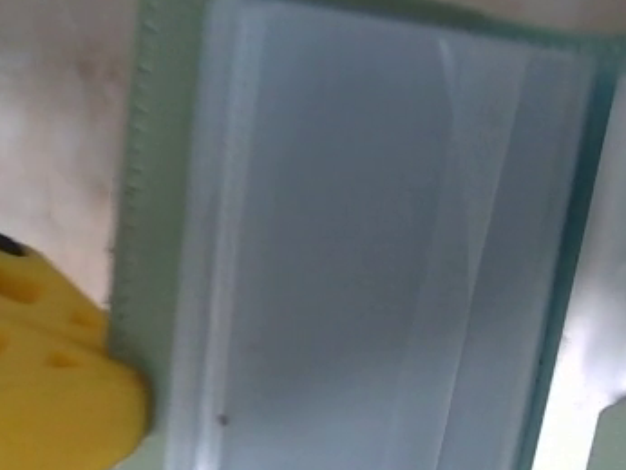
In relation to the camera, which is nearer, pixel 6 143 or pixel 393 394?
pixel 393 394

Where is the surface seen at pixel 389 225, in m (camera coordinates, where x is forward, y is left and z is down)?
(0.112, -0.012, -0.001)

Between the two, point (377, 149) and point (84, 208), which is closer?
point (377, 149)

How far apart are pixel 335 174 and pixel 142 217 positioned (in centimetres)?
3.1

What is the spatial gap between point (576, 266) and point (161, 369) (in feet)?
0.251

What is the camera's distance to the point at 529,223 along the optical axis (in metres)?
0.117

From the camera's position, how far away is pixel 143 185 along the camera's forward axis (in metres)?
0.112

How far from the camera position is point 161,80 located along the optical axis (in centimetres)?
10.9

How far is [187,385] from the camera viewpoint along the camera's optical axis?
4.61 inches

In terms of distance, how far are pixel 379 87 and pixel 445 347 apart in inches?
1.73

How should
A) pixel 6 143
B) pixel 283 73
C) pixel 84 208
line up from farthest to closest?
pixel 6 143 > pixel 84 208 > pixel 283 73

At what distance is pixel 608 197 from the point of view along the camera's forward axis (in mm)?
128

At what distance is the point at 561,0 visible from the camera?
0.441 ft

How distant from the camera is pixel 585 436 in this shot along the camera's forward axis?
129 mm

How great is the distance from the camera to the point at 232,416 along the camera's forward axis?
0.376 ft

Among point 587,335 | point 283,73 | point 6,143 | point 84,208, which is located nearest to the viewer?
point 283,73

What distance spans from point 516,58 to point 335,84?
0.092 ft

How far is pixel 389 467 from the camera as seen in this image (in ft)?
0.400

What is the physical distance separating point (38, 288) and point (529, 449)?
97 millimetres

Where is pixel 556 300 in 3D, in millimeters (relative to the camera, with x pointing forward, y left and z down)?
(129, -45, 12)

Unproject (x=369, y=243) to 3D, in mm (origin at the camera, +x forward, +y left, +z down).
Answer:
(112, -9, 1)

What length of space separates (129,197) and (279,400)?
0.040m
